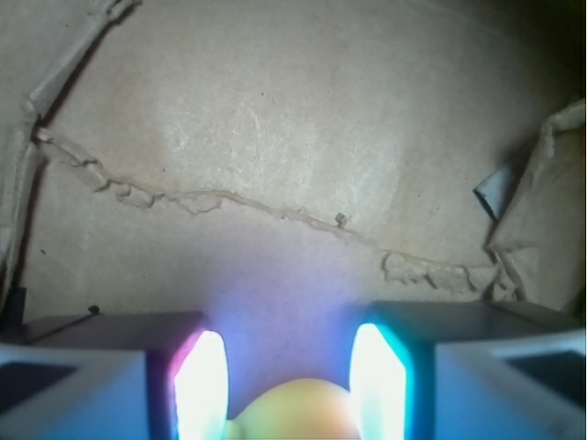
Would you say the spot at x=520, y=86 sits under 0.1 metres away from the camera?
Yes
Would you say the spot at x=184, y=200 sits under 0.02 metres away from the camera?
No
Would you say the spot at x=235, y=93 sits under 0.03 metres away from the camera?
No
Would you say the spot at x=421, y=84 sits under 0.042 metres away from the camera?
No
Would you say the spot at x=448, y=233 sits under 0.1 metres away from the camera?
Yes
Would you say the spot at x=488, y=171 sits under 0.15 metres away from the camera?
Yes
